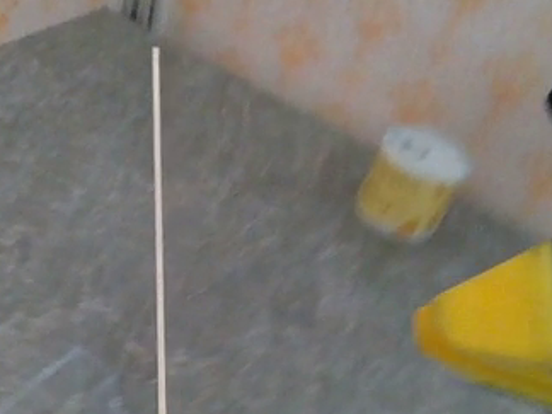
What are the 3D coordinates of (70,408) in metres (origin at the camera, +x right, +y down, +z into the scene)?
(-0.116, 0.114, 0.360)

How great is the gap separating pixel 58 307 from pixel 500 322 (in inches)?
12.21

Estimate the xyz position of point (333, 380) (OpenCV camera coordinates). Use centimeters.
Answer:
(3.7, 11.5, 44.6)

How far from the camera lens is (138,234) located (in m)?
0.501

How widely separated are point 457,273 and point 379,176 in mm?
102

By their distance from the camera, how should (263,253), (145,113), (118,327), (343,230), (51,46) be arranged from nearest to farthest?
(118,327), (263,253), (343,230), (145,113), (51,46)

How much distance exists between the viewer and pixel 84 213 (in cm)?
50.1

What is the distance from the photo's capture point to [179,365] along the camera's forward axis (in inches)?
16.42

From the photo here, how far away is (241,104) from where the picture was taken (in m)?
0.690

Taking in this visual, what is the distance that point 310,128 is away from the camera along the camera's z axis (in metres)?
0.689

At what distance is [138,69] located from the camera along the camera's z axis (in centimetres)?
69.2

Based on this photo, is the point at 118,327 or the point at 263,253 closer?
the point at 118,327

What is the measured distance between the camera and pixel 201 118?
0.650 m

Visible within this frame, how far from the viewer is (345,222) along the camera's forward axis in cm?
58.4

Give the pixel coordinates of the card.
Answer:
(161, 297)

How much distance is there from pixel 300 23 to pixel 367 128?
0.429 feet

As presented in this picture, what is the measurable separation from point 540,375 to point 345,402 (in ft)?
0.843

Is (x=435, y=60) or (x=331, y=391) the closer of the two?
(x=331, y=391)
